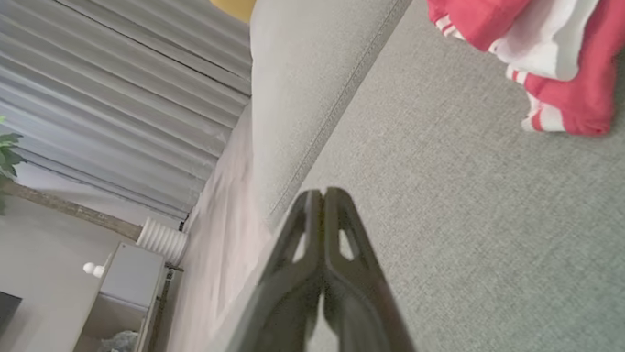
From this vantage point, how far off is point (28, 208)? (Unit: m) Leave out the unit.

3.34

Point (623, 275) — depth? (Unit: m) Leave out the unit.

0.14

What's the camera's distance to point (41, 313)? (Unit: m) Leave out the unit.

2.70

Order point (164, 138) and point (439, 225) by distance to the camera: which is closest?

point (439, 225)

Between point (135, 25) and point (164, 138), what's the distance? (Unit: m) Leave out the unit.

0.94

